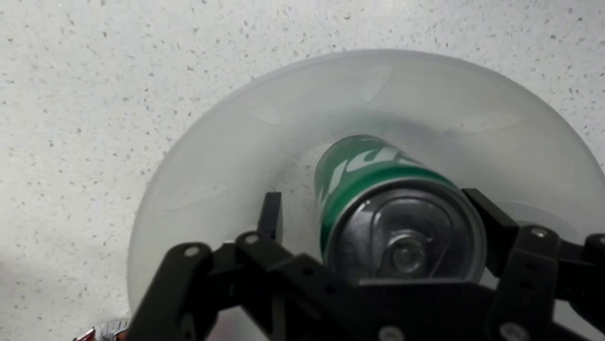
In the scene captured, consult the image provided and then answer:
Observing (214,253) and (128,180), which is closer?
(214,253)

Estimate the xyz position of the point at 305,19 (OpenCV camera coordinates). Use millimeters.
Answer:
(0, -88, 203)

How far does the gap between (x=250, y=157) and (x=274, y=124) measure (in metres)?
0.026

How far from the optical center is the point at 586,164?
215mm

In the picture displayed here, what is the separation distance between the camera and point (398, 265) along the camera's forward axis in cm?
12.8

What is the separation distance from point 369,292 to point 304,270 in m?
0.018

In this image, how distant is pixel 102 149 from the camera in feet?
0.730

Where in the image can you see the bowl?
(203,180)

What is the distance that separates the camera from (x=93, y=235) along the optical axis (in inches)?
9.29

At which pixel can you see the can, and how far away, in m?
(364, 163), 0.149 m

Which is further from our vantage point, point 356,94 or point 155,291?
point 356,94

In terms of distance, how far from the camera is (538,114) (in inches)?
8.37

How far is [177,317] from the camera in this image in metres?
0.084

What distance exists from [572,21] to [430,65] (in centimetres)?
8.5

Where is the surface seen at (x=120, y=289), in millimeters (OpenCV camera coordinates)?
(-130, 83, 244)

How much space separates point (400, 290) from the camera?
9.5cm

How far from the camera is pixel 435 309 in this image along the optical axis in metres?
0.088

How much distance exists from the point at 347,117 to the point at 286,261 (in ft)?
0.447

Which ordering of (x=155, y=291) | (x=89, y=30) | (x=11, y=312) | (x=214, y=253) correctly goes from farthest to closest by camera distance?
(x=11, y=312)
(x=89, y=30)
(x=214, y=253)
(x=155, y=291)
